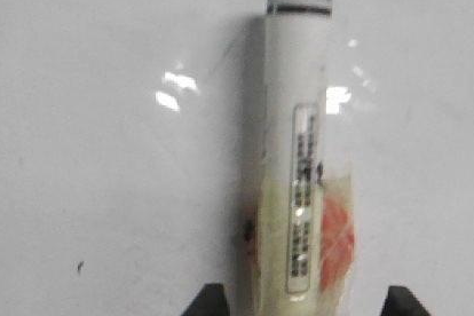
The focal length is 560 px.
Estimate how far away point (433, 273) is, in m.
0.177
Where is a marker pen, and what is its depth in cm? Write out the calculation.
Position in the image: (299, 1)
Edge pixels: (258, 215), (321, 218)
Apparent size = sqrt((321 - 258)^2 + (218 - 215)^2) = 63 px
Physical size: about 1.5 cm
Depth = focal length * physical size / apparent size = 560 * 1.5 / 63 = 13.3 cm
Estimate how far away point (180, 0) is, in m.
0.136
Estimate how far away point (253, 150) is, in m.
0.150
